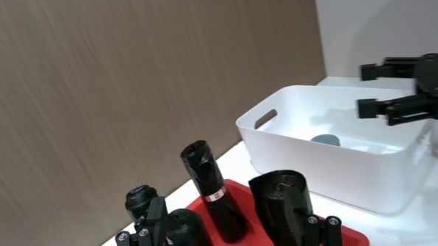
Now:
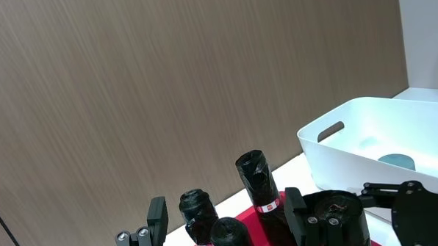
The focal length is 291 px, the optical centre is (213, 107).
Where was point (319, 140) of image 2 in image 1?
[256, 127]
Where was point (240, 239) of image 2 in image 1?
[195, 229]
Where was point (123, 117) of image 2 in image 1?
[51, 116]
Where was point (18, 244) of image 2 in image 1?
out of view
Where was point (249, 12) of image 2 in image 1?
[184, 3]
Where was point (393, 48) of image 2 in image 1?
[314, 41]
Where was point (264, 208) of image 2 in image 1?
[211, 197]
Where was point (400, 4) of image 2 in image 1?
[318, 1]
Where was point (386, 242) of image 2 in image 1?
[320, 214]
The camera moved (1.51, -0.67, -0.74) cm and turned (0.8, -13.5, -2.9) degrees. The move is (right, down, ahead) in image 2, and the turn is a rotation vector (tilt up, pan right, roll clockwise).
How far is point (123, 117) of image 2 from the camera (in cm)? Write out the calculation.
In image 1: (51, 116)
Lens distortion: small
With the camera's turn undone = (51, 116) rotated by (-0.8, 13.5, 2.9) degrees = (131, 113)
Parallax in x = 131 − 123 = 8 px, too small to triangulate
Depth ≈ 50.7 cm
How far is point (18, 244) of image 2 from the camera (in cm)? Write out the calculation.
In image 1: out of view, so can't triangulate
Depth ≈ 45.9 cm
